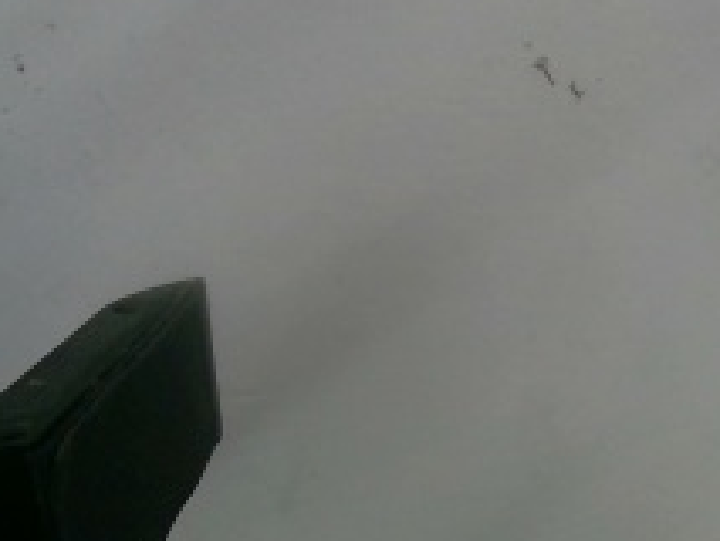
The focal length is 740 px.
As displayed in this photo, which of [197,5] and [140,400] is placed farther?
[197,5]

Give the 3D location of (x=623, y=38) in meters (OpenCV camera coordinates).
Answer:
(0.069, -0.061, 0.185)

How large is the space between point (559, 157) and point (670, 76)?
3.8 cm

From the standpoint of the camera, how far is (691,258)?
7.52 inches

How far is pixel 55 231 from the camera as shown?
0.583ft

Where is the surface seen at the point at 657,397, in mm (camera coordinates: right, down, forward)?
(82, 35, 193)

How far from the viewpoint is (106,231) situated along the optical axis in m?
0.178

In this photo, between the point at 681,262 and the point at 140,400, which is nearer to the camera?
the point at 140,400

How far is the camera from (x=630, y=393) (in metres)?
0.193

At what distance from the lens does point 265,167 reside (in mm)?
180

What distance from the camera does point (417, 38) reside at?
0.180 m

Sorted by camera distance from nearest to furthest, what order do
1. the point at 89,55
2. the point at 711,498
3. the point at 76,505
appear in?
the point at 76,505
the point at 89,55
the point at 711,498

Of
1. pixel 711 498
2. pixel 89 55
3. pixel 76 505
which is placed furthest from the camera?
pixel 711 498

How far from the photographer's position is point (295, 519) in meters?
0.187

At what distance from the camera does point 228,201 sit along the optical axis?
0.180 metres

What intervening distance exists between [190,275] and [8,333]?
4.3 cm

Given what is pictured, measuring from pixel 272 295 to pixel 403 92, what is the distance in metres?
0.059

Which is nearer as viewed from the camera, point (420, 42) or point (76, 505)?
point (76, 505)

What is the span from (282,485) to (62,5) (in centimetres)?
12.4

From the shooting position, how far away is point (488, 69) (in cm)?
18.2

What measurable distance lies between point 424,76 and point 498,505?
0.371 ft

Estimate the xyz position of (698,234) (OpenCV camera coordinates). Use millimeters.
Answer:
(92, -10, 191)
